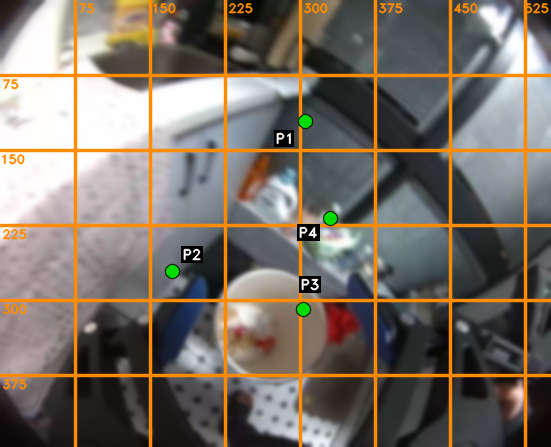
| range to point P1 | 717 mm |
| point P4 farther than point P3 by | 345 mm |
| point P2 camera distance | 783 mm |
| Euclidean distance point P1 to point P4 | 387 mm |
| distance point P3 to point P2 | 578 mm |
